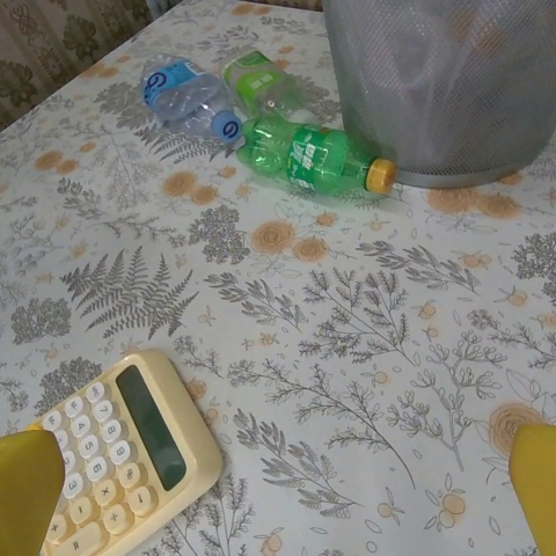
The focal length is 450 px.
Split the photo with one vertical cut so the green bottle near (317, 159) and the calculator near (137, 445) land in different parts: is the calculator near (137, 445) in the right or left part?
Left.
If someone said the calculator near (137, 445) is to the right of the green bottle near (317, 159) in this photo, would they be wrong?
Yes.
